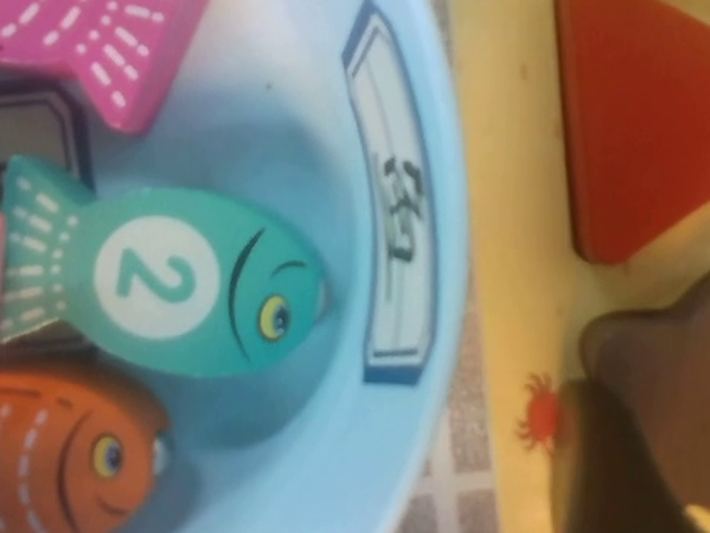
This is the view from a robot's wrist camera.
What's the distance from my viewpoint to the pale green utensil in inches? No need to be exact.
Not in frame.
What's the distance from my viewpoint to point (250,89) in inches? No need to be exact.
5 inches.
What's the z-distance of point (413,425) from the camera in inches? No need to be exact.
3 inches.
